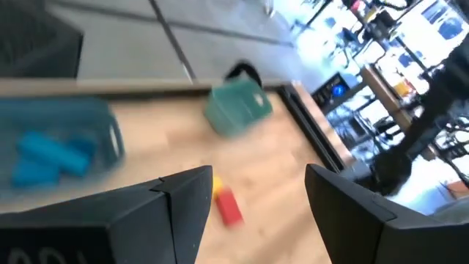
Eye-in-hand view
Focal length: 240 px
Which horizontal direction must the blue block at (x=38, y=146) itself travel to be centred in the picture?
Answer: right
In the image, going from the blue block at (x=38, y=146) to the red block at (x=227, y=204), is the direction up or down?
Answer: down
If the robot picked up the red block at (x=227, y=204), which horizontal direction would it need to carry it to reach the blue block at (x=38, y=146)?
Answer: left
